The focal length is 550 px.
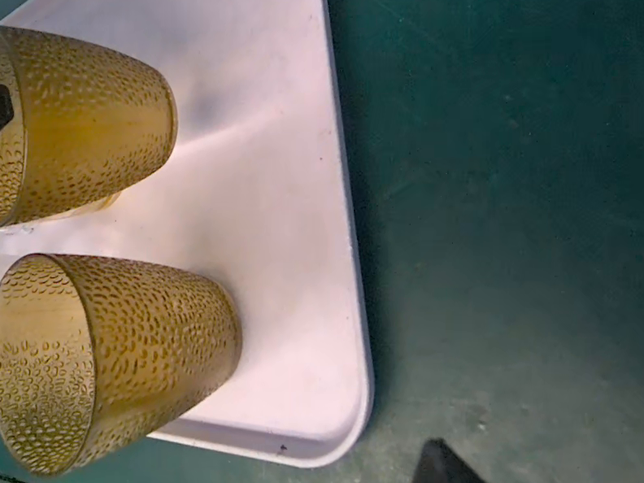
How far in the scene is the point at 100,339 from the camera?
18.2cm

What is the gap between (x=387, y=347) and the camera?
24.1cm

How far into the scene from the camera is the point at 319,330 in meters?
0.250

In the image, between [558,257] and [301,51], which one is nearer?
[558,257]

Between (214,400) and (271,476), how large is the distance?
0.040m

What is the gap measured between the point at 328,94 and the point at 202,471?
0.186 metres

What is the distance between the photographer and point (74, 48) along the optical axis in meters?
0.198

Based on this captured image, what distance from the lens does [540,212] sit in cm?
21.4

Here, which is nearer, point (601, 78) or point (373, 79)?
point (601, 78)

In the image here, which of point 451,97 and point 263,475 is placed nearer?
point 451,97

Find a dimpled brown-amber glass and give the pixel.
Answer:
(82, 139)

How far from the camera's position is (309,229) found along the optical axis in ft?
0.827

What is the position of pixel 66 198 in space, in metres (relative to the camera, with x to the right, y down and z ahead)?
(-0.102, -0.015, 0.202)

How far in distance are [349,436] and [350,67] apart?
14.1cm

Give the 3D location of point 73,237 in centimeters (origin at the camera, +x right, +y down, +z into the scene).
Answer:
(-16.1, -0.2, 33.4)

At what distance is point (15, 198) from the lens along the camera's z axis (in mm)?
189

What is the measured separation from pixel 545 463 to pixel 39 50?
22.1 cm

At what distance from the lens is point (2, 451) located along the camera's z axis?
0.385m
